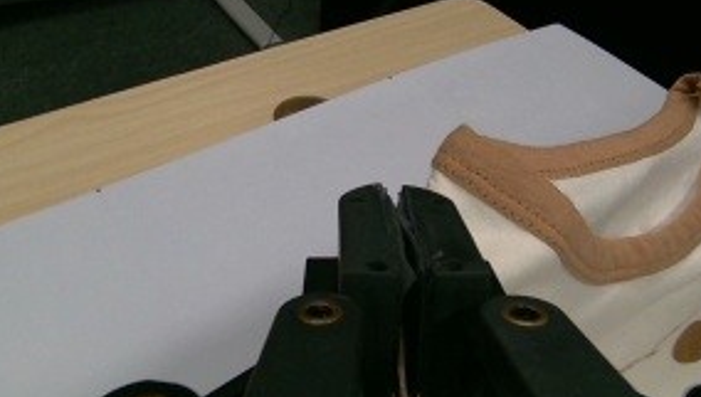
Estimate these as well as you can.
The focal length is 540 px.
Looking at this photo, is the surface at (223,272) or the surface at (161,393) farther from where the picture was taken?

surface at (223,272)

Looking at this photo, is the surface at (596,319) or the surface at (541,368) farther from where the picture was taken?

surface at (596,319)

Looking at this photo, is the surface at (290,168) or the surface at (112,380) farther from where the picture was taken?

surface at (290,168)

